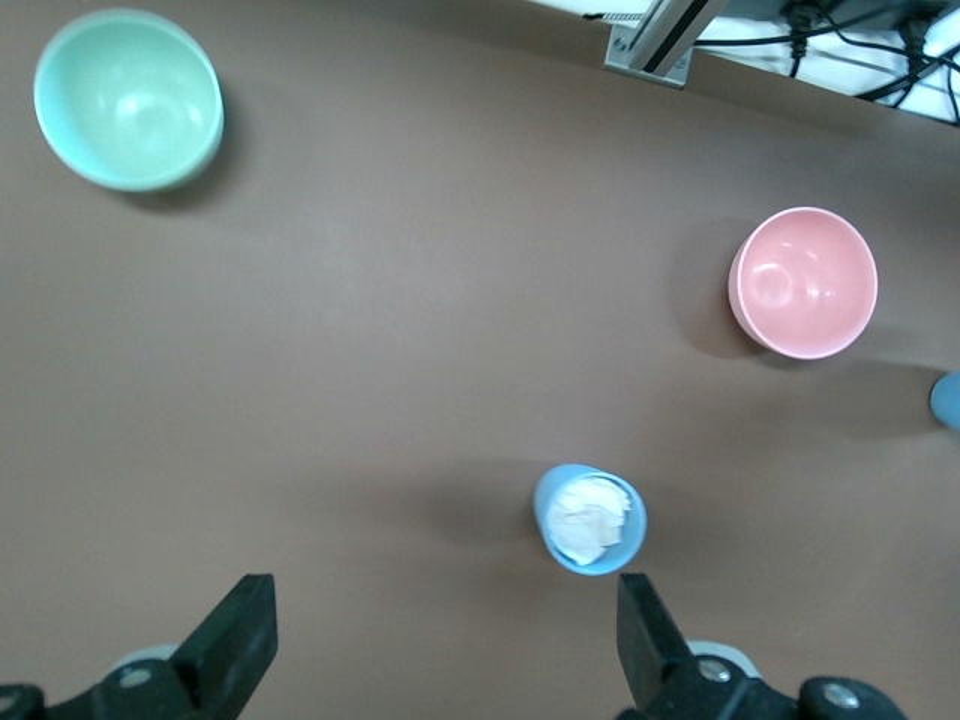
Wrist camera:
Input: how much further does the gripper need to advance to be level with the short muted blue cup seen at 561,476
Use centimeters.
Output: 32.2cm
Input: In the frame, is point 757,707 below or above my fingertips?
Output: below
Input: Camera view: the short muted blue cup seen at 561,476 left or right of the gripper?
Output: right
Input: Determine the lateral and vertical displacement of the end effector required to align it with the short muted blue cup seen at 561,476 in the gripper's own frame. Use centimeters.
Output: right 7.5cm; down 5.8cm
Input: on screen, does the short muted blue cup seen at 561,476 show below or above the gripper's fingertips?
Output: above
